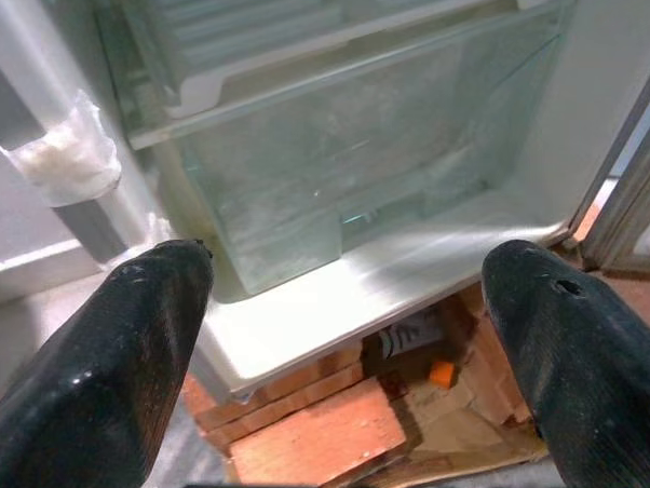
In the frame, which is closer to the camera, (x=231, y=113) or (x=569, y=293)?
(x=569, y=293)

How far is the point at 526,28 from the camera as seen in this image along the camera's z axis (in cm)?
37.5

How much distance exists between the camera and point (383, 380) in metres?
0.655

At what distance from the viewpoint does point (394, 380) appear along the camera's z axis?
25.80 inches

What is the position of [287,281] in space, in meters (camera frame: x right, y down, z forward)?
(-0.040, 0.041, 0.480)

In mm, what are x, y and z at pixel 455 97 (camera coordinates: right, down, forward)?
(122, -137, 407)

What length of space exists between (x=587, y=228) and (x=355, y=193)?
29.5 centimetres

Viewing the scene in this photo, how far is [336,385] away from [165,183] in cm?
36.4

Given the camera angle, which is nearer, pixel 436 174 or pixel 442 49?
pixel 442 49

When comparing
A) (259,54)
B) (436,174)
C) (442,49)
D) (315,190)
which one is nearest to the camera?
(259,54)

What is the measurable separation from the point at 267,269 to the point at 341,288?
0.272 ft

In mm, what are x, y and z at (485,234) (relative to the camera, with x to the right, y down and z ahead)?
(184, -10, 503)

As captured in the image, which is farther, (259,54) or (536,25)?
(536,25)

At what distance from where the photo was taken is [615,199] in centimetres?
44.3

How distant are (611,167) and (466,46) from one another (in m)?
0.198

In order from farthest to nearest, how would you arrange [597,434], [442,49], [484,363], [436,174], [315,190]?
[484,363] → [436,174] → [315,190] → [442,49] → [597,434]

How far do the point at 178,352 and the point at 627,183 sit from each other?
1.554 ft

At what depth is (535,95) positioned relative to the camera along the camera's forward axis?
1.494 ft

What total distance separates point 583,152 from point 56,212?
1.527 feet

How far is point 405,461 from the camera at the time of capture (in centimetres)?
56.9

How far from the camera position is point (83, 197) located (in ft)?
0.666

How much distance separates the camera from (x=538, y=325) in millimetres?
79

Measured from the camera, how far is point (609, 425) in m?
0.063
